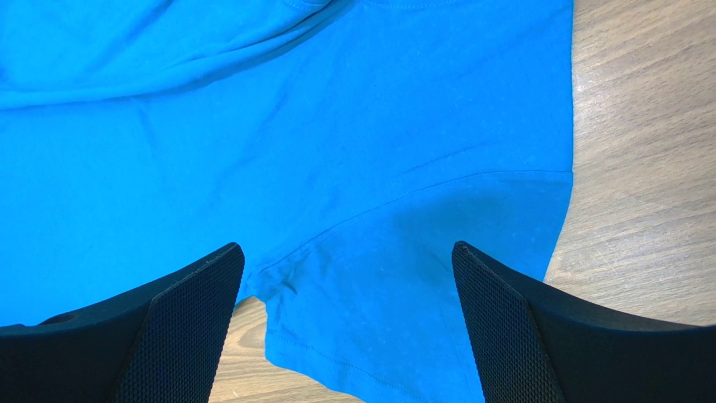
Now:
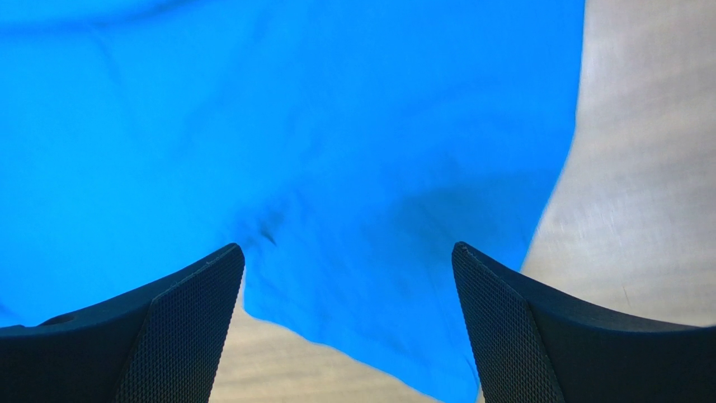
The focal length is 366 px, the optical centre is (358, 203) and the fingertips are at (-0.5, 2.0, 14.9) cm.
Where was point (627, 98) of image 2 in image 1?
[619, 150]
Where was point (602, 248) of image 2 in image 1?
[609, 290]
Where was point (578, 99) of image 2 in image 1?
[573, 153]
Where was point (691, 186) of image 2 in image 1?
[688, 229]
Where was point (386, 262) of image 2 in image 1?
[399, 304]
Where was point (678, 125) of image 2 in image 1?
[669, 172]
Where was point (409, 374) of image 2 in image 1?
out of view
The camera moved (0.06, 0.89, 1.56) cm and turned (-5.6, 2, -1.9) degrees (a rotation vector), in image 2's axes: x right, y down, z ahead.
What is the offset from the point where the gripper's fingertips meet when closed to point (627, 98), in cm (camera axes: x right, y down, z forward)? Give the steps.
Match in image 1: (619, 150)
Lens distortion: small
With the camera's turn undone = (619, 150) rotated by (5.6, -2, 1.9) degrees = (607, 123)
Parallax in y = 123 - 98 = 25 px
Pixels from centre = 123 - 203 = -80 px
Depth = (focal length * move down - pixels from centre * move ahead) / parallax = (366 * 0.89 - (-80) * 1.56) / 25 = (325.74 - (-124.8)) / 25 = 450.54 / 25 = 18.0 cm
Right of the camera: about 13.4 cm
Down from the camera: about -5.2 cm
Offset = (right, down, depth) - fingertips = (13.4, -5.2, 18.0) - (-0.5, 2.0, 14.9) = (13.9, -7.2, 3.1) cm
Would the fingertips close on that exact spot? no
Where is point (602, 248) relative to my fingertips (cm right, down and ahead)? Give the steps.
Match in image 1: (609, 290)
Lens distortion: small
With the camera's turn undone = (609, 290) rotated by (5.6, -2, 1.9) degrees = (584, 259)
Parallax in x = 584 - 602 = -18 px
Pixels from centre = 584 - 358 = 226 px
Depth = (focal length * move right - pixels from centre * move ahead) / parallax = (366 * 0.06 - 226 * 1.56) / (-18) = (21.96 - 352.56) / (-18) = -330.6 / (-18) = 18.4 cm
Right of the camera = (x - centre x) * depth / focal length = (602 - 358) * 18.4 / 366 = 12.3 cm
Down from the camera = (y - centre y) * depth / focal length = (248 - 203) * 18.4 / 366 = 2.3 cm
Offset = (right, down, depth) - fingertips = (12.3, 2.3, 18.4) - (-0.5, 2.0, 14.9) = (12.8, 0.3, 3.5) cm
Would the fingertips close on that exact spot? no
